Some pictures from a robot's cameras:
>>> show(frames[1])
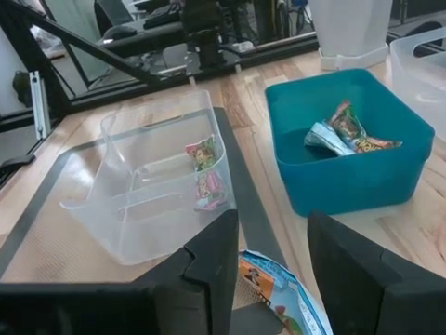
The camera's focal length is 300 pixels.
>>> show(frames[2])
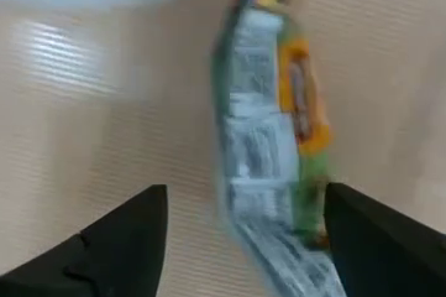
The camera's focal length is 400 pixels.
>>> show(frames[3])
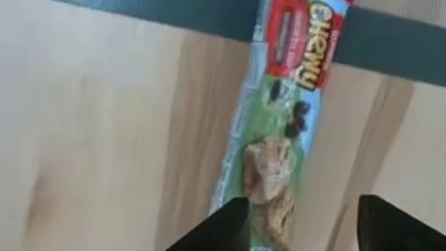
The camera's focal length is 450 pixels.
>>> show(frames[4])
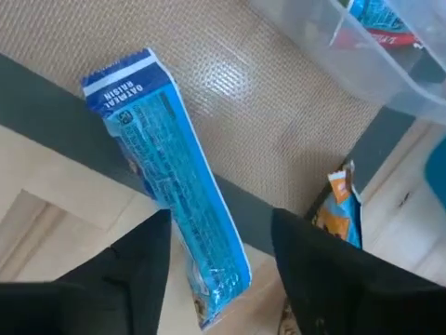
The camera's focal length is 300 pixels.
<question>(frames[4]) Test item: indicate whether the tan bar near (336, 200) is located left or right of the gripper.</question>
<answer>right</answer>
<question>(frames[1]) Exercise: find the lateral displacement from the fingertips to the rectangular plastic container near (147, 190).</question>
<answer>8.4cm to the left</answer>
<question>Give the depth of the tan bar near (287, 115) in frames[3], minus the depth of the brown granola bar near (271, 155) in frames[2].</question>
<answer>8.5cm</answer>
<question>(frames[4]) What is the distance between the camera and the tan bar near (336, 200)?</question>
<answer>~14.8cm</answer>
